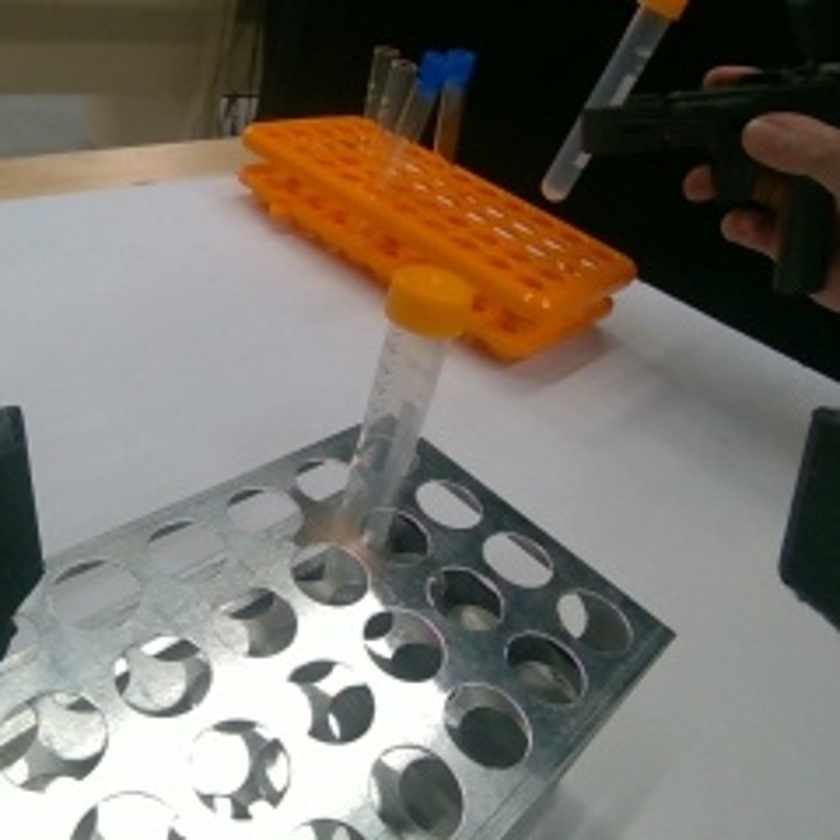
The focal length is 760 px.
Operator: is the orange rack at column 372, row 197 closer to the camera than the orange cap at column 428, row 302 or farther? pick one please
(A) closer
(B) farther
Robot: B
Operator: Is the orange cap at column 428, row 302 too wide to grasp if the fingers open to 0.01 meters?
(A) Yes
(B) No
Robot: A
